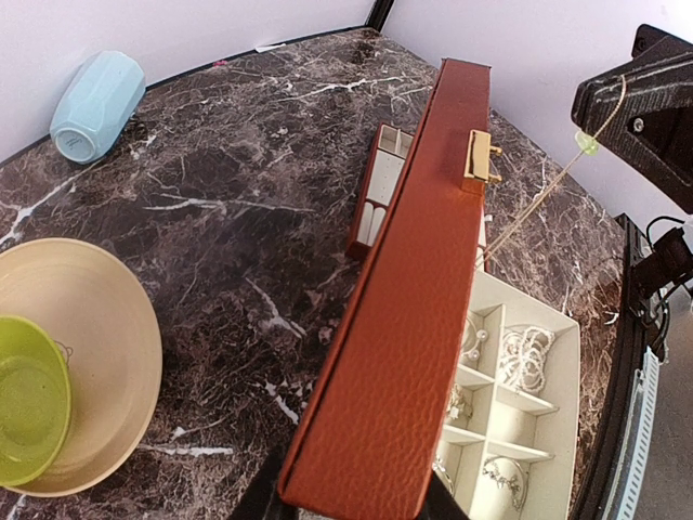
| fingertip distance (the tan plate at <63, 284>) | 276 mm |
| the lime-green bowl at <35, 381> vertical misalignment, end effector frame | down: 73 mm |
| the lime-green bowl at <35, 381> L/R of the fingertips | left |
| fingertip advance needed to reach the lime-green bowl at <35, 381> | 81 mm |
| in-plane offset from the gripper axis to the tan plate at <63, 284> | left: 227 mm, then down: 30 mm |
